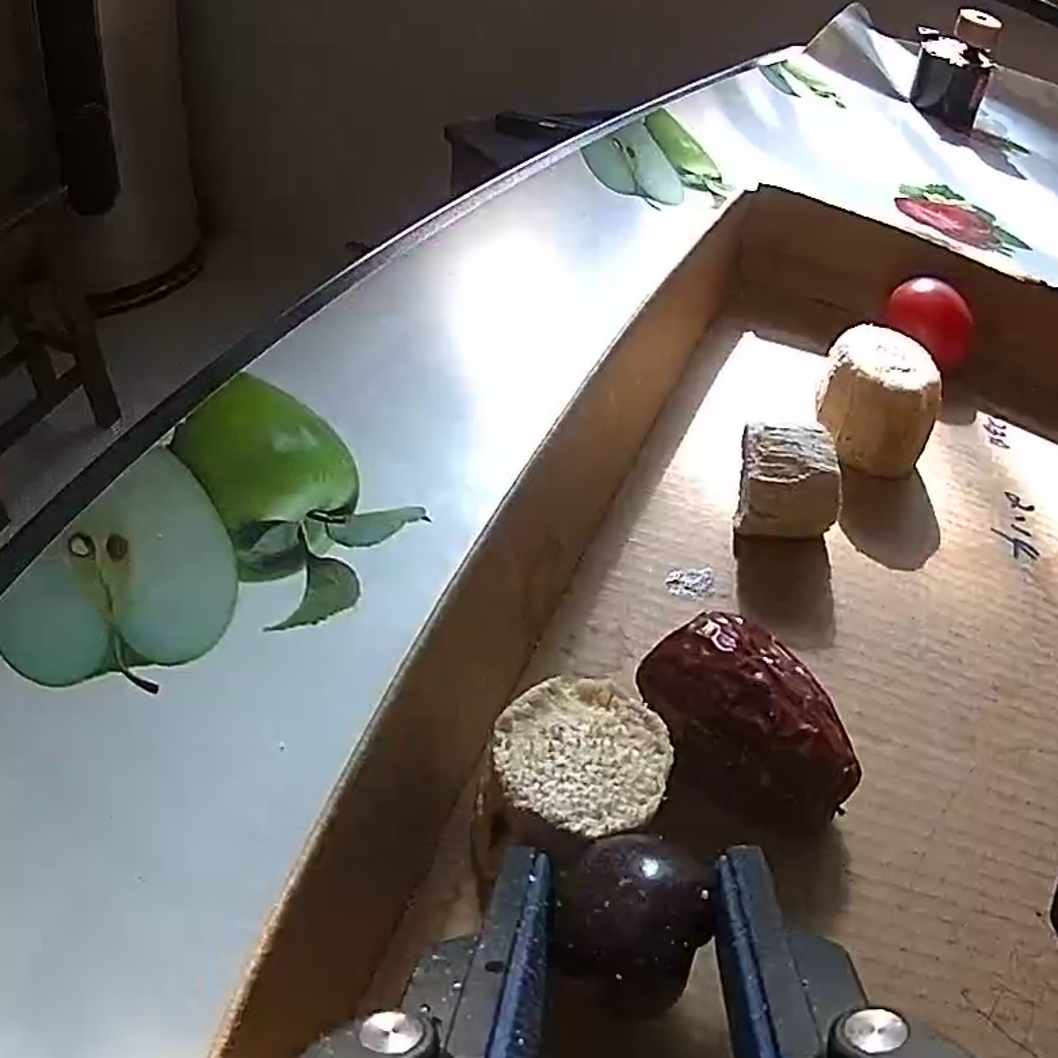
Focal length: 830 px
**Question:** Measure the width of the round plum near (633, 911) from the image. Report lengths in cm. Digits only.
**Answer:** 2

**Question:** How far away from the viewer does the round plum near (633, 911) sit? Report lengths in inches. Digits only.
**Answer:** 4

